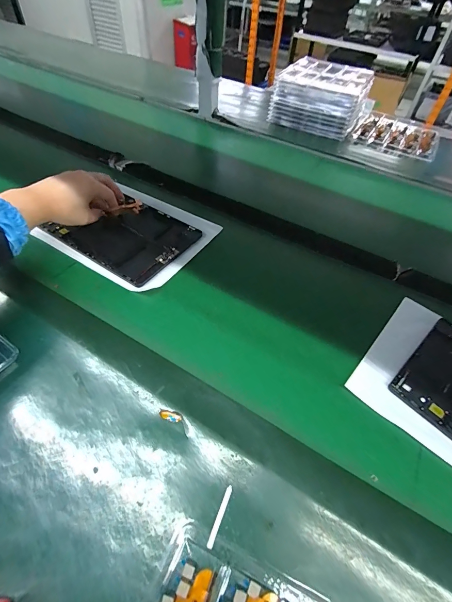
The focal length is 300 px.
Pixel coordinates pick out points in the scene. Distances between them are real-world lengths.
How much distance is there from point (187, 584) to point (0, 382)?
0.277 metres

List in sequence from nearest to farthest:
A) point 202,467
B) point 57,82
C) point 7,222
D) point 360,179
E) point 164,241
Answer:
point 202,467
point 7,222
point 164,241
point 360,179
point 57,82

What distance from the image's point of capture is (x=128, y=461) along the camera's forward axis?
0.290 metres

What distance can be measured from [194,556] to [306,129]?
3.111 ft

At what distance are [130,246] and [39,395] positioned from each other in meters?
0.252

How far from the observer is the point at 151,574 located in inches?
9.49

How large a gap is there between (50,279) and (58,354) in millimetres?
136

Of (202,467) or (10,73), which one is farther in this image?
(10,73)

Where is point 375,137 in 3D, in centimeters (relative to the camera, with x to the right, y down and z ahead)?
(42.9, -46.9, 86.5)

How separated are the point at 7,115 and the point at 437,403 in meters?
1.150

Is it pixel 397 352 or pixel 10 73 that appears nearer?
pixel 397 352

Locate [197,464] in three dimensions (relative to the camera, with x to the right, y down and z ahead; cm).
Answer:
(-2.7, 15.7, 28.9)

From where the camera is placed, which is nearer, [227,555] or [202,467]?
[227,555]

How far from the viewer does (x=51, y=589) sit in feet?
0.772

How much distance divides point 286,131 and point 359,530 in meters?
0.911

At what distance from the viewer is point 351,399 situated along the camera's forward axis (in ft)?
1.129

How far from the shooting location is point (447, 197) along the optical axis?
2.317ft

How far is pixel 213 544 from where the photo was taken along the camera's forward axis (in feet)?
0.823

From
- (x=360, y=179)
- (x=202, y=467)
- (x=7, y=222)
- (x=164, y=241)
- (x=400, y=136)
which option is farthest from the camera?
(x=400, y=136)

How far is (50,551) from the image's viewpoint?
0.817 feet

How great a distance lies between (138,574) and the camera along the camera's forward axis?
242 mm

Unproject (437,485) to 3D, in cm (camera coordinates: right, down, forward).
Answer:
(20.9, 18.2, 29.8)

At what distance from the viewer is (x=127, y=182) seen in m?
0.618
